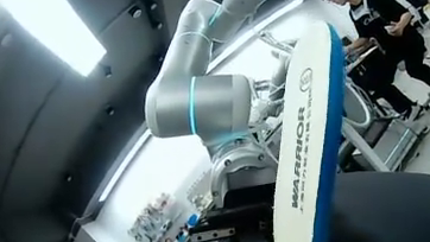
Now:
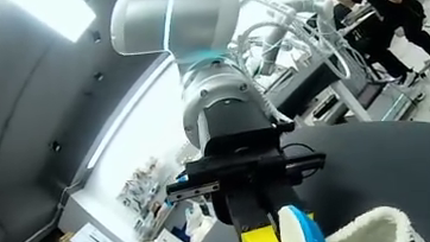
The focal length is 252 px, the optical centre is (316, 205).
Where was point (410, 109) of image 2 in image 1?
[416, 144]
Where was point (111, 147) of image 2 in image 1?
[122, 182]
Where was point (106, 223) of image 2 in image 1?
out of view
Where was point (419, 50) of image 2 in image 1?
[422, 84]
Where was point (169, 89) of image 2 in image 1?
hidden
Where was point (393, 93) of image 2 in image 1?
[399, 128]
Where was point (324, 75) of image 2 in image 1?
hidden
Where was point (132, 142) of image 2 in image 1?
[143, 179]
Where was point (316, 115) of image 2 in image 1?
hidden
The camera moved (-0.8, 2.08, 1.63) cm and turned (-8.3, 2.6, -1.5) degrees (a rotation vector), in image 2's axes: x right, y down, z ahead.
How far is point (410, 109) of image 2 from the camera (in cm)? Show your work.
In image 1: (416, 144)
Lens distortion: too large to triangulate
Estimated depth ≈ 171.2 cm
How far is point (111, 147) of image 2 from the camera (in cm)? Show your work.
In image 1: (122, 182)
Lens distortion: too large to triangulate
Estimated depth ≈ 327.3 cm
